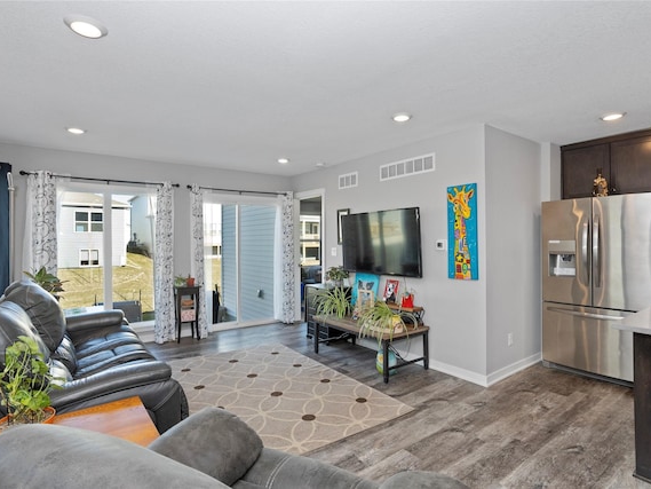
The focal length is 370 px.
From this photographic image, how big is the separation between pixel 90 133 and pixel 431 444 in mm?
4358

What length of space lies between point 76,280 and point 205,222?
1.91m

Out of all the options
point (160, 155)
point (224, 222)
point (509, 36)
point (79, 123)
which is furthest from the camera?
point (224, 222)

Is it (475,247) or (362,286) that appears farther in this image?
(362,286)

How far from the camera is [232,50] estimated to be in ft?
7.25

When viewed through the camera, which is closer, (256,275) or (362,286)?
(362,286)

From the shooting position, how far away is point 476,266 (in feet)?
12.2

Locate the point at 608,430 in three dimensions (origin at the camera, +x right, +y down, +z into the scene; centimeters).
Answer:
(212, 140, 281)

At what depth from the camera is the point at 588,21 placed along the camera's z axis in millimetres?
1972

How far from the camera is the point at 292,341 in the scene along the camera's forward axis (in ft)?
17.0

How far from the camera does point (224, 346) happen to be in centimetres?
496

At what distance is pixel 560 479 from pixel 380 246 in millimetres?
2808

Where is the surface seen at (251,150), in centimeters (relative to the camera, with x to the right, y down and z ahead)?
(-96, -120, 470)

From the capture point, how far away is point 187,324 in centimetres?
555

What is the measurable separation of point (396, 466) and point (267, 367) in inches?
84.0

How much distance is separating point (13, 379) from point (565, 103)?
13.4ft

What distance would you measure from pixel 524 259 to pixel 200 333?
173 inches

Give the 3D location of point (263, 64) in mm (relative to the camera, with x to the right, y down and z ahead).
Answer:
(-404, -1169, 2386)

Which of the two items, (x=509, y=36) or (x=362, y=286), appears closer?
(x=509, y=36)

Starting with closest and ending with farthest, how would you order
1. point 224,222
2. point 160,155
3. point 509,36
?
1. point 509,36
2. point 160,155
3. point 224,222

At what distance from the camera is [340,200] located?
5.43m

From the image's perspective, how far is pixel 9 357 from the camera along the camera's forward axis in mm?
1440

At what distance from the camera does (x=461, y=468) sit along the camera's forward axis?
7.60ft
